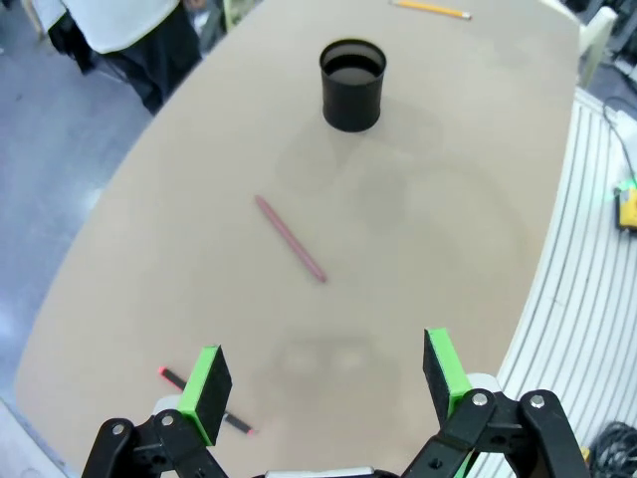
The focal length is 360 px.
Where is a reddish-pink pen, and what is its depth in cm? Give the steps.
Pixel: (269, 211)
Edges: (256, 196), (324, 281)
Apparent size = sqrt((324 - 256)^2 + (281 - 196)^2) = 109 px
Real size ≈ 14.2 cm
Distance = focal length * real size / apparent size = 360 * 14.2 / 109 = 46.9 cm
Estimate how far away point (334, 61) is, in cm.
42.9
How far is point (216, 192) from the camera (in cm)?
47.2
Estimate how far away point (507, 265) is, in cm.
41.8
